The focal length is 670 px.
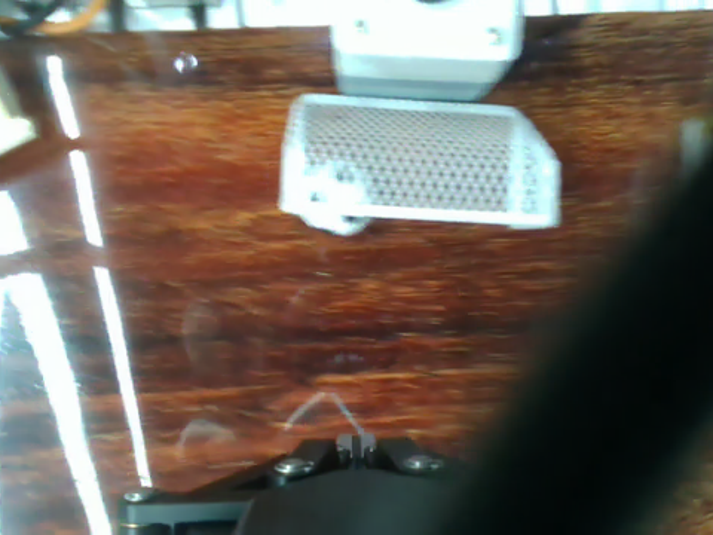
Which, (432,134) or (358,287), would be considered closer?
(432,134)

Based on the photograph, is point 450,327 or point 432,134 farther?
point 450,327

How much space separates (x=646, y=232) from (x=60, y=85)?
0.302 m

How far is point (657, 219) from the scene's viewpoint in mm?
343

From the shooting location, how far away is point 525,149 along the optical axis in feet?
1.004

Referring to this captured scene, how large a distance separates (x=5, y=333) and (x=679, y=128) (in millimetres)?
353

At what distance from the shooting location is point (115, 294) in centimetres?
33.4

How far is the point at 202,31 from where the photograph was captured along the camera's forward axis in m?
0.333

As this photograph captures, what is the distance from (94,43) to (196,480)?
221 mm

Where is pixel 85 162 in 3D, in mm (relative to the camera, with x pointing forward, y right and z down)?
(332, -133, -51)

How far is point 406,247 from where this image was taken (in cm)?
33.9

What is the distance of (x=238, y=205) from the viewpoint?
13.21 inches

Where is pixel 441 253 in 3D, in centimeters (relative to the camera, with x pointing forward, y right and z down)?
(34.0, 4.3, -0.7)

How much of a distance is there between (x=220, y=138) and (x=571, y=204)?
18.0 centimetres

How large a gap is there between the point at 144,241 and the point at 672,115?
0.274m

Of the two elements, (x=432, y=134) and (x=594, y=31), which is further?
(x=594, y=31)

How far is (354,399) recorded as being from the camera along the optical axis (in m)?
0.340

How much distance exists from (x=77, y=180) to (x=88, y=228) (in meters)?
0.024

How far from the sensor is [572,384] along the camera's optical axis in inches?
13.51

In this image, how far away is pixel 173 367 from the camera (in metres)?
0.336

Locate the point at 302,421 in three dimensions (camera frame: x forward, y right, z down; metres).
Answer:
(0.339, -0.027, 0.077)
